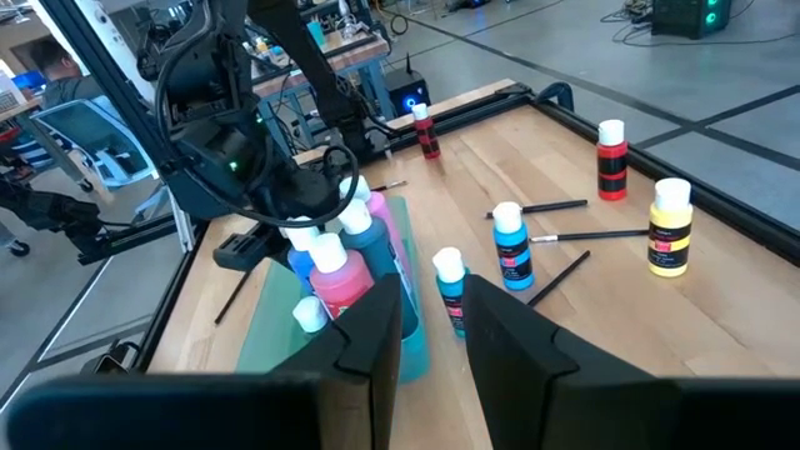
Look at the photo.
With respect to the fingers, the yellow bottle at (x=670, y=210) is located on the right.
Along the gripper's pointing direction, the yellow bottle at (x=670, y=210) lies ahead of the fingertips by 25 cm.
